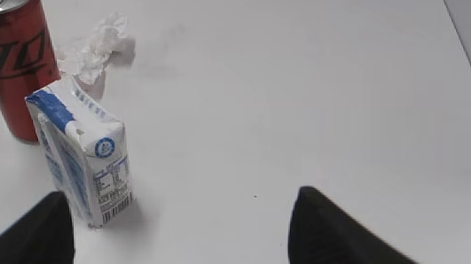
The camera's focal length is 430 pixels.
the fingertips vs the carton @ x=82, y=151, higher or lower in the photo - lower
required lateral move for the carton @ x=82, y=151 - left
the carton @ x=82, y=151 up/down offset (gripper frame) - 4.6cm down
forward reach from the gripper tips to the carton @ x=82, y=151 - 13.8cm
